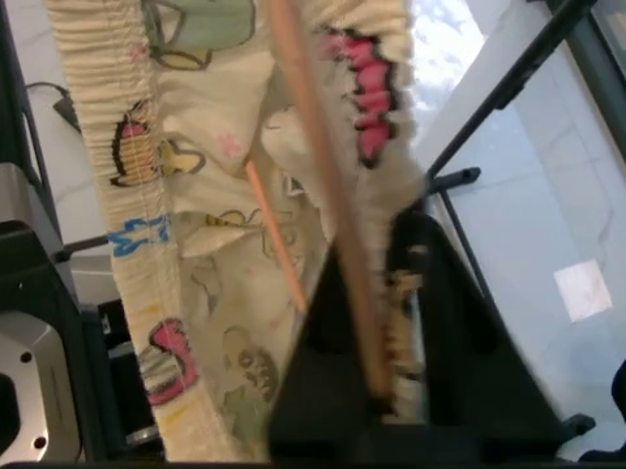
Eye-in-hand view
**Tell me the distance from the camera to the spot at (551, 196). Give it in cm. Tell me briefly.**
Roughly 119.9 centimetres from the viewpoint.

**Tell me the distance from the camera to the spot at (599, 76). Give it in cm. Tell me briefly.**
Roughly 125.6 centimetres from the viewpoint.

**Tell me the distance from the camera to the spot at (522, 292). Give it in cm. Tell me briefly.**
Roughly 111.9 centimetres from the viewpoint.

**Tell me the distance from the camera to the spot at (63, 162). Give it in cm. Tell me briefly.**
Roughly 113.4 centimetres from the viewpoint.

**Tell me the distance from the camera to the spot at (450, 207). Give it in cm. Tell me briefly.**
Roughly 117.3 centimetres from the viewpoint.

